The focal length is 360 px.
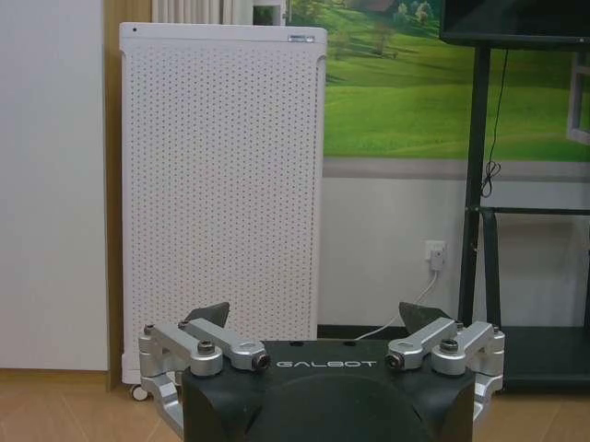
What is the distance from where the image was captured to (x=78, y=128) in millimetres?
1017

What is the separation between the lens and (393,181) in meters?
1.514

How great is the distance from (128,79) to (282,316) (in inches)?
30.44

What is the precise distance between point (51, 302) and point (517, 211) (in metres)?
1.506

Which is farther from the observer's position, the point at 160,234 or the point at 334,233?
the point at 334,233

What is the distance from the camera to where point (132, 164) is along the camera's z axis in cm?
99.6

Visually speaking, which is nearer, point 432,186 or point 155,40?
point 155,40

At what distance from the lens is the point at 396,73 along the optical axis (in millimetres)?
1476

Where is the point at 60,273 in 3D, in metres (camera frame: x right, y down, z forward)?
(-0.685, 0.134, 1.052)

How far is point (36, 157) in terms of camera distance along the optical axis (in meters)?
1.024

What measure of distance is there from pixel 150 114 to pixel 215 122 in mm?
177

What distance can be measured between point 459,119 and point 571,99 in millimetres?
459

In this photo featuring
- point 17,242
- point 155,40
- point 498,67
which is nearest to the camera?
point 155,40

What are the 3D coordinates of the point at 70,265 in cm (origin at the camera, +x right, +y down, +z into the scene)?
(-65.4, 11.3, 104.9)

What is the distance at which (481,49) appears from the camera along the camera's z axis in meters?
1.321

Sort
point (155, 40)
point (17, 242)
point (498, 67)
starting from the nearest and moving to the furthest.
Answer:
point (155, 40) → point (17, 242) → point (498, 67)

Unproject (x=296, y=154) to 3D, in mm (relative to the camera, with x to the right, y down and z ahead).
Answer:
(1, -197, 989)

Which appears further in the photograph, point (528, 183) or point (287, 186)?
point (528, 183)

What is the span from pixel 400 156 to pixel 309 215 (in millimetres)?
689

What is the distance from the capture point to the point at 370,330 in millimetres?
1558

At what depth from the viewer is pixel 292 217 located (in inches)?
39.48

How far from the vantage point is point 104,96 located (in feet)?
3.329

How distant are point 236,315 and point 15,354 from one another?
0.682 meters
